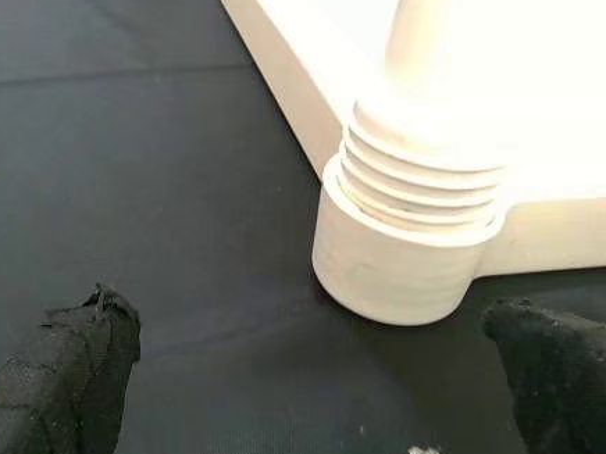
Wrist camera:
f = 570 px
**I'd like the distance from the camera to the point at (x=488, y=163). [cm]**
roughly 14.1cm

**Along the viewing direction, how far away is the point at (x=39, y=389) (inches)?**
roughly 2.6in

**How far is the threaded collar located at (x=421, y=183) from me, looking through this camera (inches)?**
roughly 5.6in

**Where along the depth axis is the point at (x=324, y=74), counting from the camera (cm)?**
roughly 25.0cm

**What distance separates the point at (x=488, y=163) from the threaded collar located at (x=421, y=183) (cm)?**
roughly 1.7cm

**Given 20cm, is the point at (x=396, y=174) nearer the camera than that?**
yes

